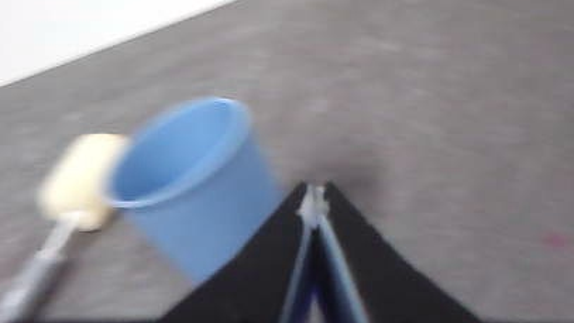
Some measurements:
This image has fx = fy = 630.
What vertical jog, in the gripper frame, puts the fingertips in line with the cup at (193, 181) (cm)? down: 8.1 cm
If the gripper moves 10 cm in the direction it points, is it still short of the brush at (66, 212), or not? yes
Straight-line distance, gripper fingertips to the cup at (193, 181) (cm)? around 17.3 cm
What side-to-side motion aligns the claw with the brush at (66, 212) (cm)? left: 18.3 cm
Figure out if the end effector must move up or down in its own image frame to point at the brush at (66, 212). down
